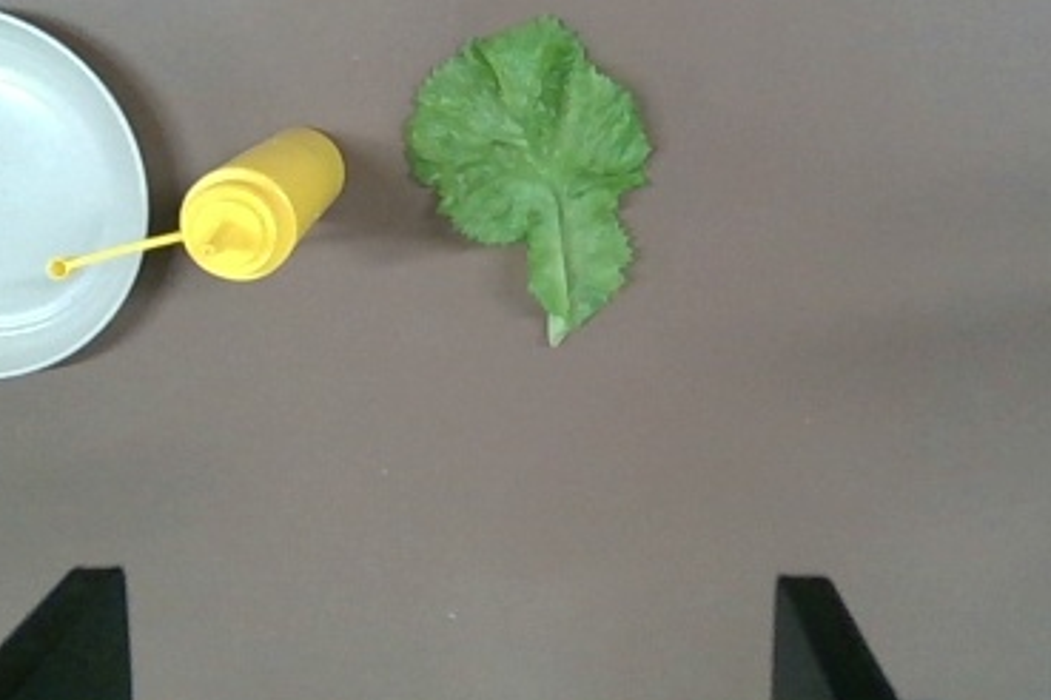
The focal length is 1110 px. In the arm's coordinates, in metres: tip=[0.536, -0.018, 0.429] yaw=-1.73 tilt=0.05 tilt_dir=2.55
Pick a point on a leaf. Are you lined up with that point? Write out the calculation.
Leaf: pixel (531, 146)
Where the gripper would land: (520, 192)
Gap right in the image ~ 0.006 m
Gap up in the image ~ 0.023 m
Image right, in the arm's axes = (cos(yaw), sin(yaw)) = (cos(-1.73), sin(-1.73)) = (-0.159, -0.987)
Image up, in the arm's axes = (-sin(yaw), cos(yaw)) = (0.987, -0.159)
Move = gap right * image right + gap up * image up = 0.006 * (-0.159, -0.987) + 0.023 * (0.987, -0.159) = (0.022, -0.010) m
Goal = tip + move = (0.536, -0.018) + (0.022, -0.010) = (0.558, -0.028) m
Length of the move = sqrt(0.022**2 + (-0.010)**2) = 0.024 m
Lined up (within 0.02 m)? 0.024 >= 0.02, so no
